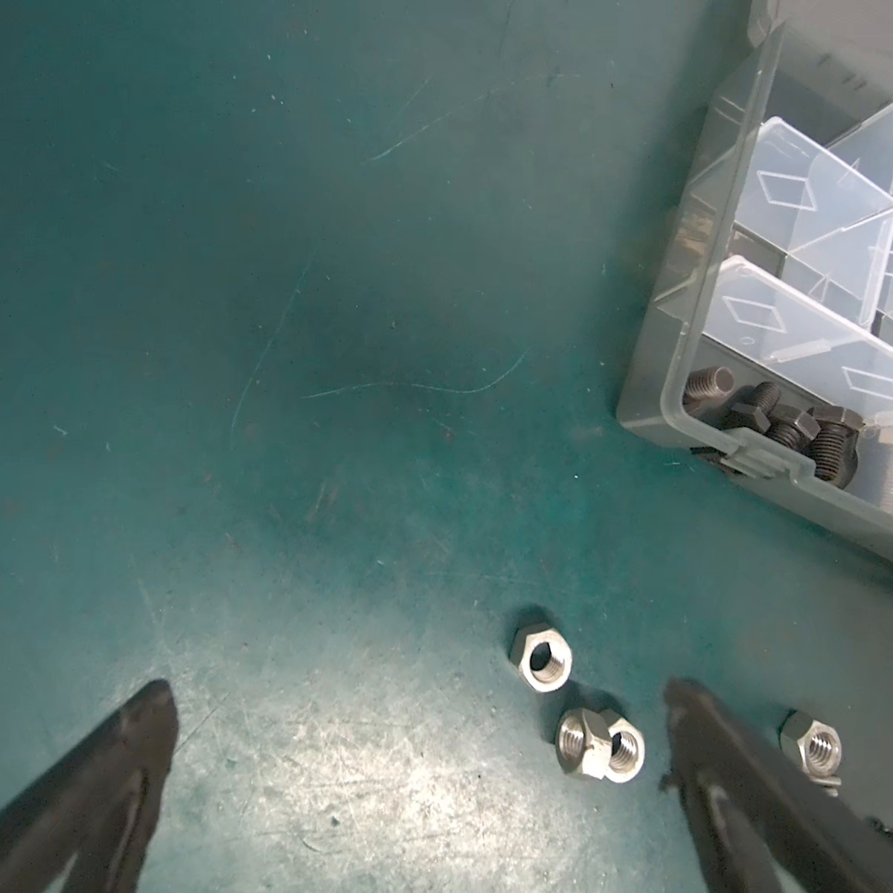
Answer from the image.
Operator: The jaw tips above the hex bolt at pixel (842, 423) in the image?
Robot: no
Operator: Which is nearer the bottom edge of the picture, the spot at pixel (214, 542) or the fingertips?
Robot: the fingertips
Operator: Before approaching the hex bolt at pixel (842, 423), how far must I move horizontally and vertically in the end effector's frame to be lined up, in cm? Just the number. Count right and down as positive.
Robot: (21.5, 2.2)
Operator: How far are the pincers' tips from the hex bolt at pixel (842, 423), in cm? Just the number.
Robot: 27.1
